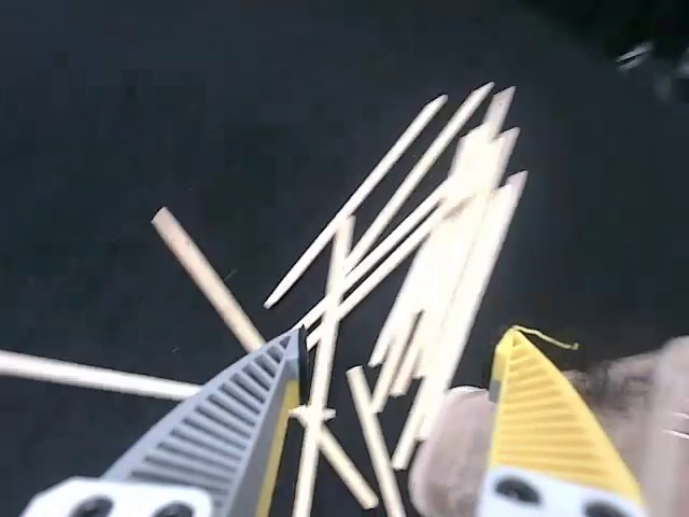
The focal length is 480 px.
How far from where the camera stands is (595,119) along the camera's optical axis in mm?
378

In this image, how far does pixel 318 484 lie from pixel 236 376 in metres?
0.163

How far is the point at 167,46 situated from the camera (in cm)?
32.3

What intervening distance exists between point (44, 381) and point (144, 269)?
7.1 cm

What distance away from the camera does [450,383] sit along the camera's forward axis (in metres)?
0.277

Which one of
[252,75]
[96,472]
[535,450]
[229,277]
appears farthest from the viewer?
[252,75]

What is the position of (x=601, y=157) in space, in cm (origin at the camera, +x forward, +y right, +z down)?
(36.3, 19.2, -7.5)

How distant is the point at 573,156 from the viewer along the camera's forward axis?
35.8 centimetres

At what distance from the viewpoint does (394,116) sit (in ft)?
1.114

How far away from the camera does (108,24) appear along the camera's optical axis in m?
0.321

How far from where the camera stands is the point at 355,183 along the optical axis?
0.313 m

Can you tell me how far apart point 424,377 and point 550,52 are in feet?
0.951

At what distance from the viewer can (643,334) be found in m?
0.314

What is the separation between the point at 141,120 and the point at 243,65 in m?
0.079

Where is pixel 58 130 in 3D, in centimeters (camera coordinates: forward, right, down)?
(28.6, -16.7, -7.5)

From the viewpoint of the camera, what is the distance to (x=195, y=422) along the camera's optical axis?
92mm

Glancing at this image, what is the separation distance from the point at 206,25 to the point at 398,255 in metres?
0.208

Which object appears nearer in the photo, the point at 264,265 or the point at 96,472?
the point at 96,472

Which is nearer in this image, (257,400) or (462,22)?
(257,400)

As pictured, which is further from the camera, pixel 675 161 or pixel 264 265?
pixel 675 161

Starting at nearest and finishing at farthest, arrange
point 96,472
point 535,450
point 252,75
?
point 535,450 → point 96,472 → point 252,75

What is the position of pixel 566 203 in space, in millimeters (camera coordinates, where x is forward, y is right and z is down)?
(341, 156, -39)

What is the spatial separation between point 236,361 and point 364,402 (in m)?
0.072
